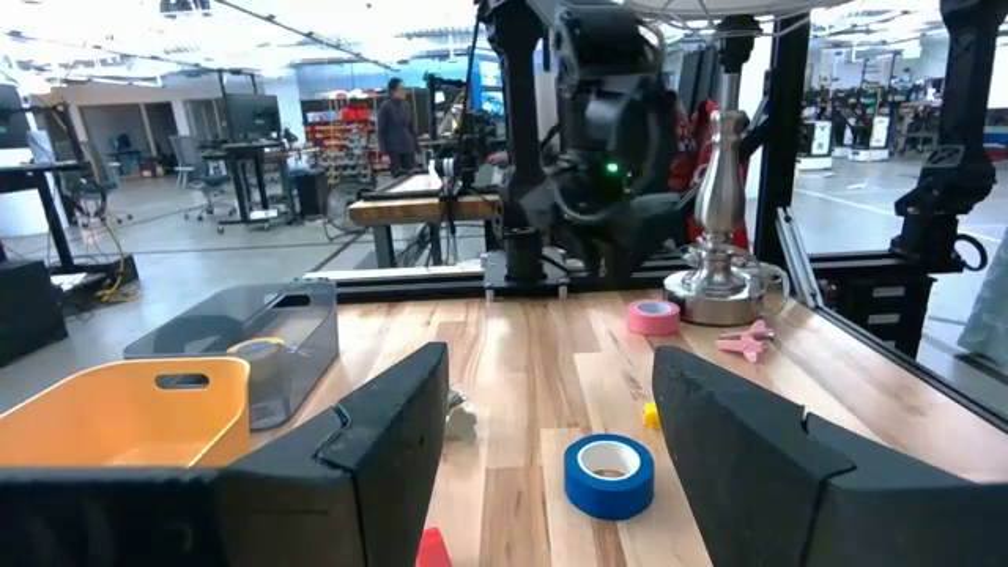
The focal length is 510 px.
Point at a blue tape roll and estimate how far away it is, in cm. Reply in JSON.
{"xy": [610, 495], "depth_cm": 35.4}
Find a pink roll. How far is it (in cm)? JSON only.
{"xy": [652, 315], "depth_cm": 64.7}
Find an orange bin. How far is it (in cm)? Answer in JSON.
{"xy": [137, 411], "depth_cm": 44.0}
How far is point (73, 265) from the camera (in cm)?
340.6
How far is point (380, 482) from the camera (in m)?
0.067
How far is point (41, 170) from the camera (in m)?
3.226
